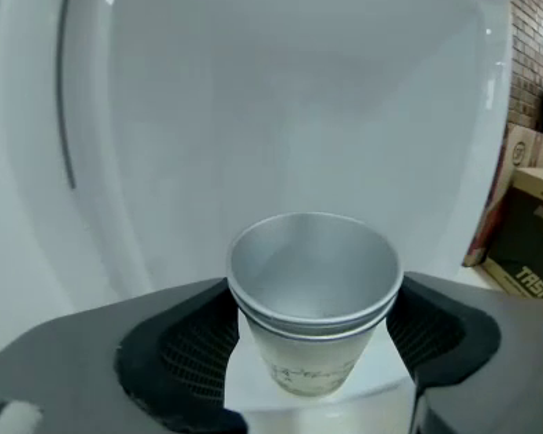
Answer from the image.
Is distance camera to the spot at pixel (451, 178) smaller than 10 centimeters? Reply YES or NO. NO.
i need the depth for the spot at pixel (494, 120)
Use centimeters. Depth: 20.4 centimeters.
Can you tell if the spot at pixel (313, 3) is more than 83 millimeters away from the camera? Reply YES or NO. YES.
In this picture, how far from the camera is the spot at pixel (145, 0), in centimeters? Roughly 16.6 centimeters.
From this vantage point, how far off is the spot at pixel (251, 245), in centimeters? The camera is 11.6 centimeters from the spot at pixel (251, 245).
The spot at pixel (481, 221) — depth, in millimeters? I'd estimate 295 millimeters.
